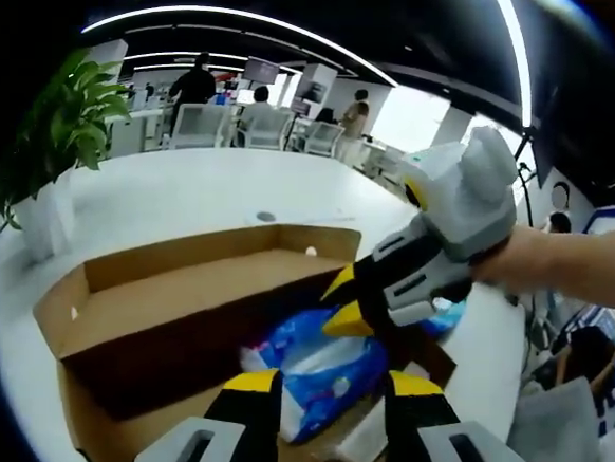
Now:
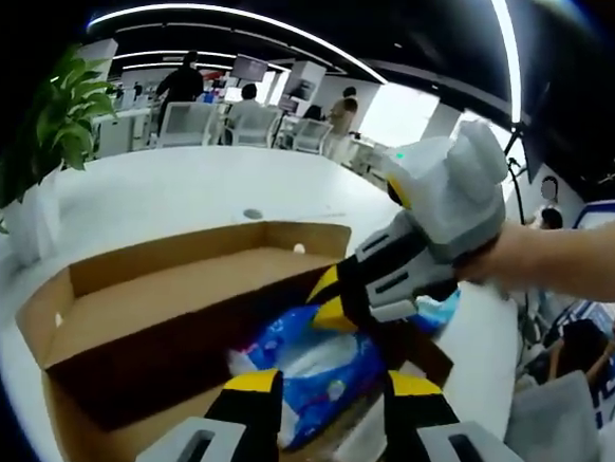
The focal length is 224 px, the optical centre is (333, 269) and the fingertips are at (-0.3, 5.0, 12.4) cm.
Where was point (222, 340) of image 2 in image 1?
[234, 339]
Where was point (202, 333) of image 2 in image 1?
[216, 330]
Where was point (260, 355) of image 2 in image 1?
[271, 353]
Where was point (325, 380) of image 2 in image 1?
[331, 376]
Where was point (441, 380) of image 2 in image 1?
[443, 380]
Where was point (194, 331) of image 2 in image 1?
[209, 328]
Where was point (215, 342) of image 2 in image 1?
[227, 339]
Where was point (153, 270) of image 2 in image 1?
[167, 269]
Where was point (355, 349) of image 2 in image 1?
[362, 350]
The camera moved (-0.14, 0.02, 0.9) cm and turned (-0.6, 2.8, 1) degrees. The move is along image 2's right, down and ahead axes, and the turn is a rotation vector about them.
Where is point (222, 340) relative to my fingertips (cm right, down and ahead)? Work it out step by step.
Match in image 1: (234, 339)
Lens distortion: too large to triangulate
Estimated depth: about 16.0 cm
Right of the camera: about -9.0 cm
Down from the camera: about 5.8 cm
From the fingertips = (right, down, depth) - fingertips = (-9.0, 5.8, 16.0) - (-0.3, 5.0, 12.4) = (-8.7, 0.8, 3.6) cm
Between the fingers? no
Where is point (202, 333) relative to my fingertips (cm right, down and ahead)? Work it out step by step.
Match in image 1: (216, 330)
Lens distortion: too large to triangulate
Estimated depth: about 13.9 cm
Right of the camera: about -9.6 cm
Down from the camera: about 4.7 cm
From the fingertips = (right, down, depth) - fingertips = (-9.6, 4.7, 13.9) - (-0.3, 5.0, 12.4) = (-9.3, -0.3, 1.5) cm
Between the fingers? no
